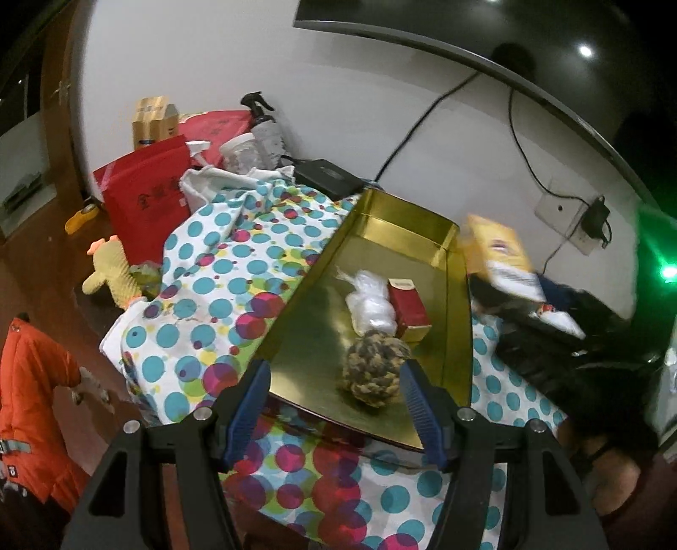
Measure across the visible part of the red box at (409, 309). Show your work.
Actual span ≈ 6.5 cm
Opposite edges: (404, 279), (416, 342)
Apparent span = √((416 - 404)² + (342 - 279)²) = 64 px
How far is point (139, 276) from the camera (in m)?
0.327
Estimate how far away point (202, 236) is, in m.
0.307
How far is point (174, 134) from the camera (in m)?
0.327
